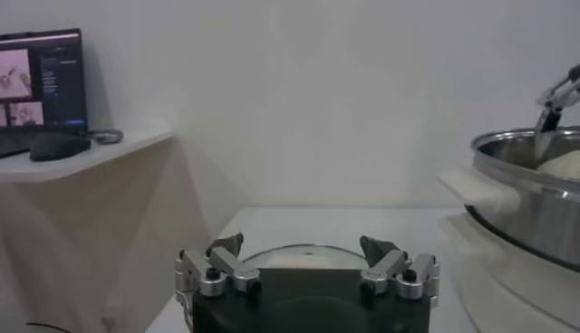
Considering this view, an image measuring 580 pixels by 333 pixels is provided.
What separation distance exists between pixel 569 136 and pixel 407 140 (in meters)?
0.29

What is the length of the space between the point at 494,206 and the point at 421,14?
47.8cm

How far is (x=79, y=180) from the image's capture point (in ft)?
2.74

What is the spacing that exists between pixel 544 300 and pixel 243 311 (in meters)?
0.27

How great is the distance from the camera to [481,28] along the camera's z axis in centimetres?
57.8

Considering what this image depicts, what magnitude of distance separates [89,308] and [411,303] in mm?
1152

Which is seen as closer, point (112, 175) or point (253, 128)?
point (253, 128)

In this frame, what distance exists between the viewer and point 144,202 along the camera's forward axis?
816mm

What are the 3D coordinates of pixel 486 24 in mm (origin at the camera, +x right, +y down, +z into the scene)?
(381, -285, 575)

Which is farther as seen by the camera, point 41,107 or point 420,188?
point 41,107

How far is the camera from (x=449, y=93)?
0.61 metres

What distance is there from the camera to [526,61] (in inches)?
22.74

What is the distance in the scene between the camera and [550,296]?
0.25m

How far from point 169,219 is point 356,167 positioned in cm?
52.0

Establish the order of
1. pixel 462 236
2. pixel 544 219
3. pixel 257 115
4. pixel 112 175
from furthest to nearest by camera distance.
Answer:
pixel 112 175, pixel 257 115, pixel 462 236, pixel 544 219

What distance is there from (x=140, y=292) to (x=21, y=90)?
0.64 meters

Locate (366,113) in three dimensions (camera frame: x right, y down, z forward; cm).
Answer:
(16.7, -12.7, 65.4)

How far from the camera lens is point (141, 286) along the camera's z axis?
0.90 metres

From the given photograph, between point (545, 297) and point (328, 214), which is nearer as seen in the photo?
point (545, 297)

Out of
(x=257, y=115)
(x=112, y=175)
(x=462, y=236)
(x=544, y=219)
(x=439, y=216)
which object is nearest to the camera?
(x=544, y=219)

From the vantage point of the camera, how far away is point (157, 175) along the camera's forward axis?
0.79 meters

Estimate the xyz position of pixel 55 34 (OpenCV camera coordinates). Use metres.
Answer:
(-0.573, -0.334, 0.725)

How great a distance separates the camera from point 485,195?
0.27 meters
